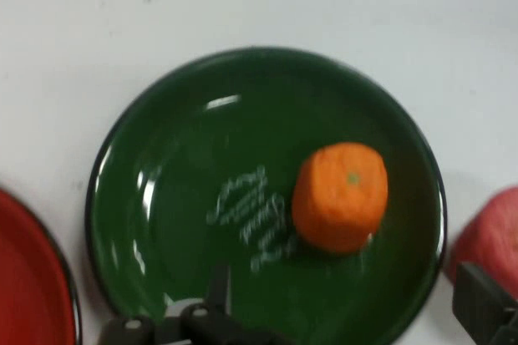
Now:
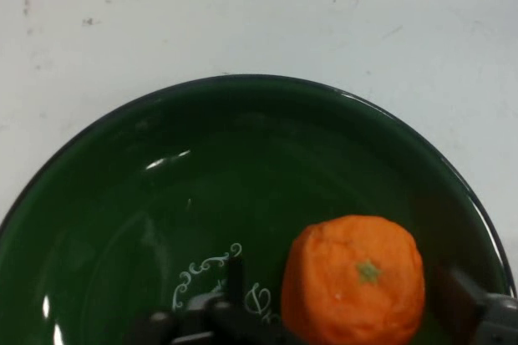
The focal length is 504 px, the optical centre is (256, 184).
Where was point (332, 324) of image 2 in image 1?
[329, 208]
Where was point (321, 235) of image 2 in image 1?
[324, 155]
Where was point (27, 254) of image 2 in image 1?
[119, 166]
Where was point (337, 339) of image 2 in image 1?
[332, 218]
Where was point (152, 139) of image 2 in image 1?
[202, 92]
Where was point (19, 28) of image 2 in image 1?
[91, 3]
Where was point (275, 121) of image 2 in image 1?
[290, 83]
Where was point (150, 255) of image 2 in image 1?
[200, 173]
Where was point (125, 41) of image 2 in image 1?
[175, 18]
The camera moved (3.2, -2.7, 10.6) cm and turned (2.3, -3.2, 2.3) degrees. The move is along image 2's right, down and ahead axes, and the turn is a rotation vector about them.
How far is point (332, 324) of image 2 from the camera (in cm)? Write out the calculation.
Same point in image 1: (329, 208)
Lens distortion: small
Without the rotation = (329, 208) rotated by (-2.3, 3.2, -2.3) degrees = (360, 225)
Parallax in y = 225 - 324 = -99 px
Pixels from centre = 225 - 184 = 41 px
Depth = (focal length × move down - pixels from centre × move ahead) / parallax = (504 × (-2.7) - 41 × 10.6) / (-99) = (-1360.8 - 434.6) / (-99) = -1795.4 / (-99) = 18.1 cm
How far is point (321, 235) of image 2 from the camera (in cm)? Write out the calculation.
Same point in image 1: (324, 155)
Lens distortion: small
Without the rotation = (324, 155) rotated by (-2.3, 3.2, -2.3) degrees = (352, 172)
Parallax in y = 172 - 235 = -63 px
Pixels from centre = 172 - 184 = -12 px
Depth = (focal length × move down - pixels from centre × move ahead) / parallax = (504 × (-2.7) - (-12) × 10.6) / (-63) = (-1360.8 - (-127.2)) / (-63) = -1233.6 / (-63) = 19.6 cm
